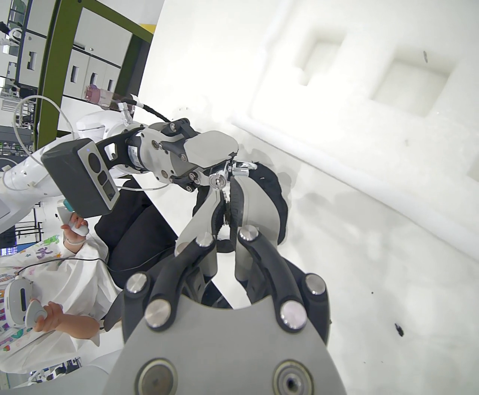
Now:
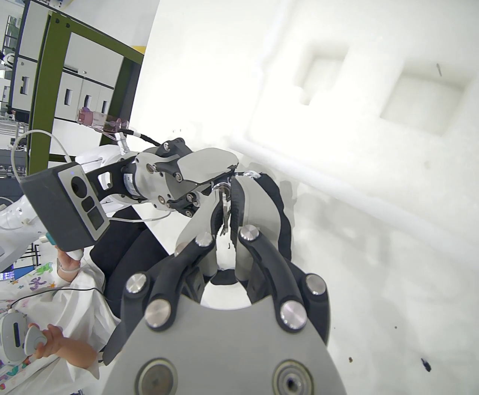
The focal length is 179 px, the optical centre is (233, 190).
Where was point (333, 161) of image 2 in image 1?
[325, 138]
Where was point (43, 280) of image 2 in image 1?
[50, 250]
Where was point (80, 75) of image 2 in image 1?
[87, 52]
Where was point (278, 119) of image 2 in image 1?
[279, 98]
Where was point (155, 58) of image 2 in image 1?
[165, 37]
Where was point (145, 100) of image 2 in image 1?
[153, 78]
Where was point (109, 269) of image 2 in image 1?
[112, 242]
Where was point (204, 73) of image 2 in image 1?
[212, 52]
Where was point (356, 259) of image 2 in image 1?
[341, 231]
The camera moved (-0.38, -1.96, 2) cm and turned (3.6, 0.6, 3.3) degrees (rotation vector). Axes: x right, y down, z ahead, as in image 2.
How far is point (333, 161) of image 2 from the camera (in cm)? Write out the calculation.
In image 1: (325, 138)
Lens distortion: small
Corrected for the turn = (325, 138) rotated by (-3.6, -0.6, -3.3) degrees = (318, 145)
Shift in y = 145 - 161 = -16 px
Pixels from centre = 145 - 190 = -45 px
Depth = (focal length · move down - pixels from centre · move ahead) / shift = (179 · (-1.96) - (-45) · 2) / (-16) = (-350.84 - (-90)) / (-16) = -260.84 / (-16) = 16.3 cm
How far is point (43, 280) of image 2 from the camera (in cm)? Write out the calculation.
In image 1: (50, 250)
Lens distortion: too large to triangulate
Depth by eye ≈ 62.9 cm
